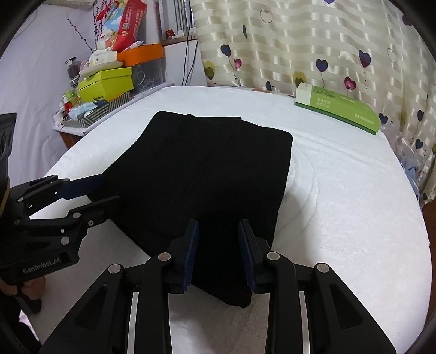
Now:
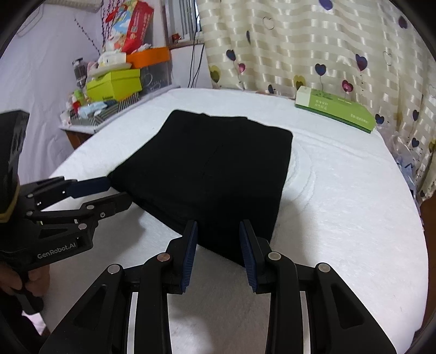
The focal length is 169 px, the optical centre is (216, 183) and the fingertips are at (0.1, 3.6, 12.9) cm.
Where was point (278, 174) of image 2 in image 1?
[277, 182]
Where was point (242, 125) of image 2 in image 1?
[235, 127]
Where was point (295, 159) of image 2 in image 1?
[295, 167]
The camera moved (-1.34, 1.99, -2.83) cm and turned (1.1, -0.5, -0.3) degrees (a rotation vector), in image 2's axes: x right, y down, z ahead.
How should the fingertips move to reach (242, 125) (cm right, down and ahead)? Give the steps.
In image 1: (235, 127)
Lens distortion: small
Without the rotation = (235, 127) rotated by (-1.1, 0.5, 0.3) degrees = (237, 131)
Parallax in y = 131 − 125 = 6 px, too small to triangulate
Depth by eye ≈ 24.6 cm
Right of the camera ≈ 4.0 cm
Down from the camera ≈ -8.8 cm
From the fingertips = (right, down, depth) − fingertips = (4.0, -8.8, 24.6) − (0.1, 3.6, 12.9) = (3.9, -12.4, 11.7) cm
Would the fingertips close on that exact spot? no
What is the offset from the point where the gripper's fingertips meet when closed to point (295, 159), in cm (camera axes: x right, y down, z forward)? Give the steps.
In image 1: (295, 167)
Lens distortion: too large to triangulate
Depth by eye ≈ 22.7 cm
Right of the camera ≈ 11.6 cm
Down from the camera ≈ -3.5 cm
From the fingertips = (right, down, depth) − fingertips = (11.6, -3.5, 22.7) − (0.1, 3.6, 12.9) = (11.5, -7.1, 9.8) cm
Would the fingertips close on that exact spot? no
